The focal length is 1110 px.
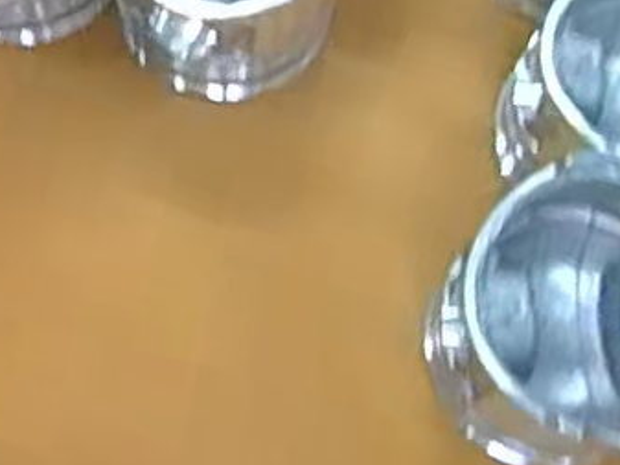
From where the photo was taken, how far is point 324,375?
16.71 inches

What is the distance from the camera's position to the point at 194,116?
448 mm

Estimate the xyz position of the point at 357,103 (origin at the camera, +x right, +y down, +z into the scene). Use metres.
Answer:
(0.019, -0.053, 0.454)

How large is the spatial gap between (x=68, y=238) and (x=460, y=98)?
0.169 m

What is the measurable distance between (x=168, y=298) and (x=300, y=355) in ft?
0.183

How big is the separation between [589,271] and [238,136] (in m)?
0.143

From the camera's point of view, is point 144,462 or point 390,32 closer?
point 144,462

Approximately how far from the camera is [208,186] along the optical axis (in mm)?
441

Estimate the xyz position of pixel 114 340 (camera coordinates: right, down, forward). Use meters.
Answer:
(-0.075, 0.042, 0.427)

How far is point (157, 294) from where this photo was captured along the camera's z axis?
432mm

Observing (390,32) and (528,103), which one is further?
(390,32)

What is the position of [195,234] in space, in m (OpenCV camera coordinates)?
(-0.045, 0.001, 0.438)

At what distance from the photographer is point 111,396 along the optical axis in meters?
0.420

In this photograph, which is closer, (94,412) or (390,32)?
(94,412)

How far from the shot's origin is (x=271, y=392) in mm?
423

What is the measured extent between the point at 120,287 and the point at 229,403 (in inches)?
2.44

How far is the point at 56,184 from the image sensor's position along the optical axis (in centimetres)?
44.2

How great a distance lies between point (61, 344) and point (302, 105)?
136mm

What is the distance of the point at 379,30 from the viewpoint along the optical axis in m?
0.463

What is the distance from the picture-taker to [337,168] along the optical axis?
0.446 meters

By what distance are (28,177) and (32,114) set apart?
0.027 m
